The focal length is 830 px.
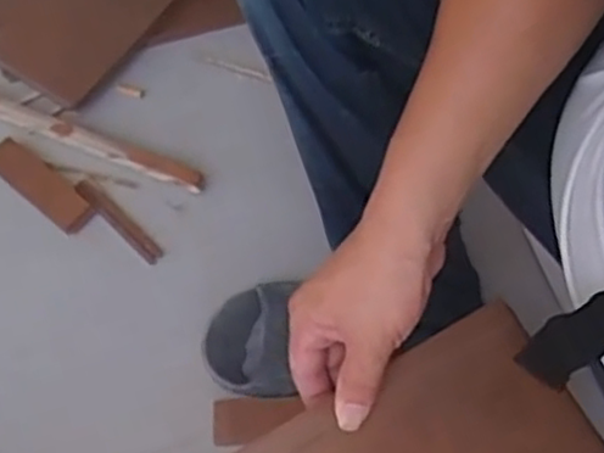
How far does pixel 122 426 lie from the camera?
31.93 inches

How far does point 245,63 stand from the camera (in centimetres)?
98.0

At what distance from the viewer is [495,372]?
0.523m

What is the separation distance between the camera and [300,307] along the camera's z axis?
502 mm

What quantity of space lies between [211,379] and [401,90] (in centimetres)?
37.7

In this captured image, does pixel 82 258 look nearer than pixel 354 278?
No

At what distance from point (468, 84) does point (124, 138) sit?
548 mm

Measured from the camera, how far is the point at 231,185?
90.5cm

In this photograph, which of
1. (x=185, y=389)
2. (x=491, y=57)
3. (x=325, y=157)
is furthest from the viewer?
(x=185, y=389)

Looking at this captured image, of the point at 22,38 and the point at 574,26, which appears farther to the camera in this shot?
the point at 22,38

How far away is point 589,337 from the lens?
16.72 inches

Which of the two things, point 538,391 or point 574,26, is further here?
point 538,391

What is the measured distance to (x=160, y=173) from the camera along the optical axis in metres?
0.905

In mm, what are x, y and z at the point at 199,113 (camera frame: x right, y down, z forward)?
(-118, -129, 948)

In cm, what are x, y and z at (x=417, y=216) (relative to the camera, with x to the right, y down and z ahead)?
(6.5, -0.6, 46.3)

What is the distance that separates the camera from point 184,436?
81.0 centimetres

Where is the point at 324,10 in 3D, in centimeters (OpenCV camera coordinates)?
(1.4, -13.8, 52.9)

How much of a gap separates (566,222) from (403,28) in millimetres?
163

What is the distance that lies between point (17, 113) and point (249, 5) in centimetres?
44.3

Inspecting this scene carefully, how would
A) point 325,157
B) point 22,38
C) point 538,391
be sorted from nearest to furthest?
point 538,391 → point 325,157 → point 22,38

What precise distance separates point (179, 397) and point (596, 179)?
0.508 meters

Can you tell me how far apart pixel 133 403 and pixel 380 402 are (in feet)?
1.257

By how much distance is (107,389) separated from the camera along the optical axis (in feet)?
2.706
